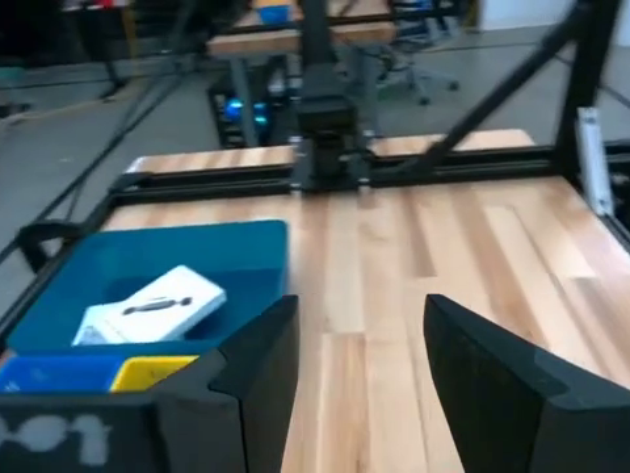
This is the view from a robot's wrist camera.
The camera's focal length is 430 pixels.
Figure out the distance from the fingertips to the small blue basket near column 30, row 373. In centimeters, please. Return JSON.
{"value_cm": 40.9}
